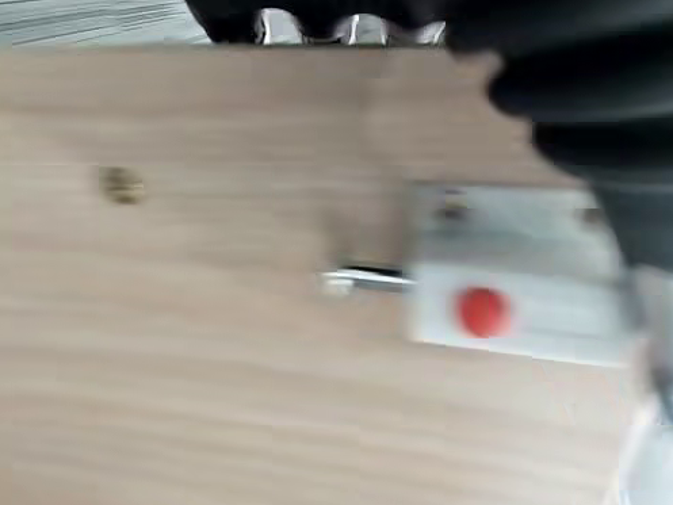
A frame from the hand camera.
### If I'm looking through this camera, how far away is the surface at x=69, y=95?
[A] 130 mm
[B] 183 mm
A

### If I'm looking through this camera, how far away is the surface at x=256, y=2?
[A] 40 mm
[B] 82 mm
B

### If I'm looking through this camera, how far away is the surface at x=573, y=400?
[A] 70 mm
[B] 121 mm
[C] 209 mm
B

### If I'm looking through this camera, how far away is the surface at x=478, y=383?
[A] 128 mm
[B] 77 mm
A

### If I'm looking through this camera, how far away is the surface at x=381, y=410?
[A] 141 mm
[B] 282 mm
A

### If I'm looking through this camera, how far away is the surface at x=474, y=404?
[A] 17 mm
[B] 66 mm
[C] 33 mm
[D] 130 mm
D

